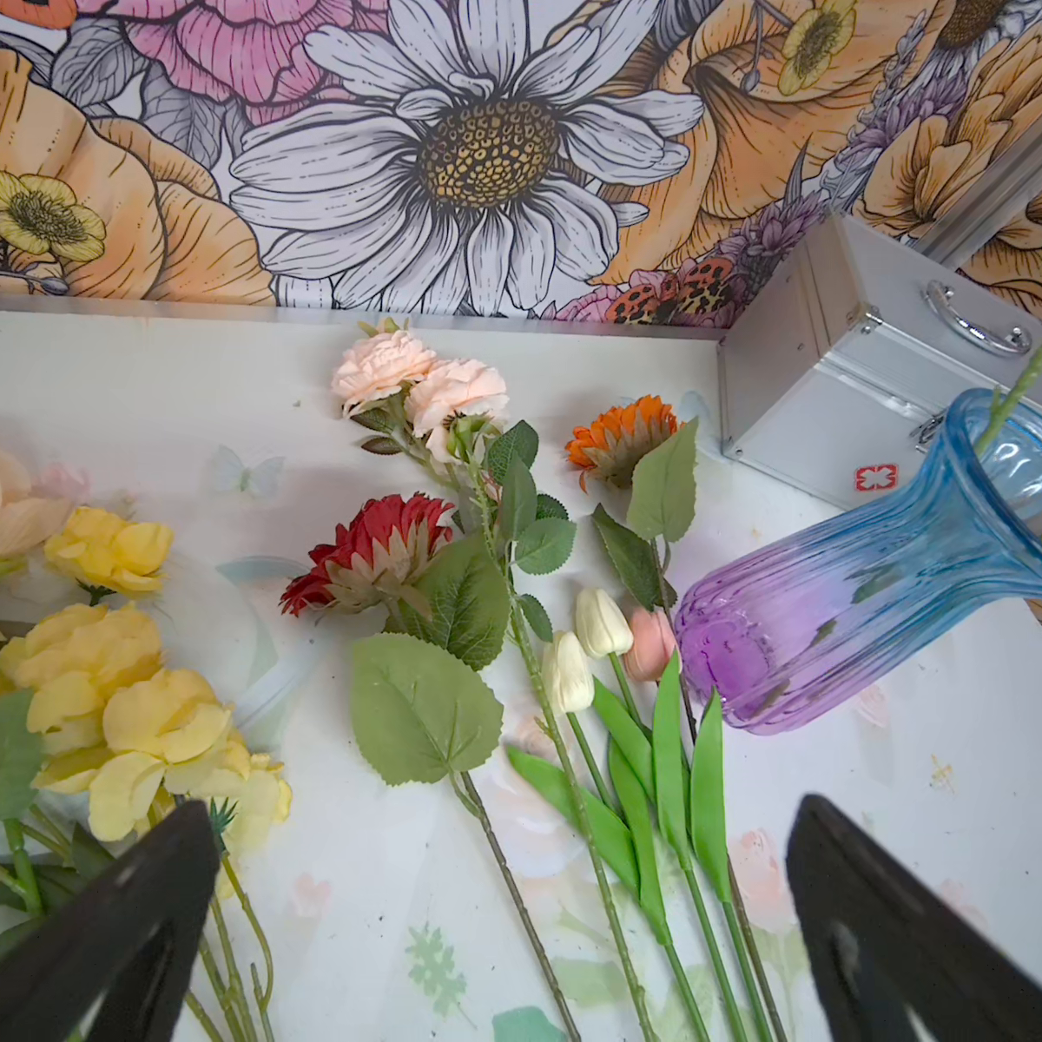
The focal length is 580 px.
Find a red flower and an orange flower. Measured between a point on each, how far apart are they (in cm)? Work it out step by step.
Red flower: pixel (385, 548), depth ~ 30.0 cm
Orange flower: pixel (628, 431), depth ~ 41.5 cm
Gap across the image ~ 16.3 cm
Depth gap = 41.5 - 30.0 = 11.5 cm
Total distance = sqrt(gap across the image**2 + depth gap**2) = sqrt(16.3**2 + 11.5**2) = 19.9 cm
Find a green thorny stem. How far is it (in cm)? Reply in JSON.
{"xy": [478, 486], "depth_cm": 37.3}
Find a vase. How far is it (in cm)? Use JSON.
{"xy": [801, 620], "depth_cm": 32.5}
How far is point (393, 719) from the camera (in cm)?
28.4
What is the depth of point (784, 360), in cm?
49.4
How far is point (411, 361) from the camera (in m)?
0.381
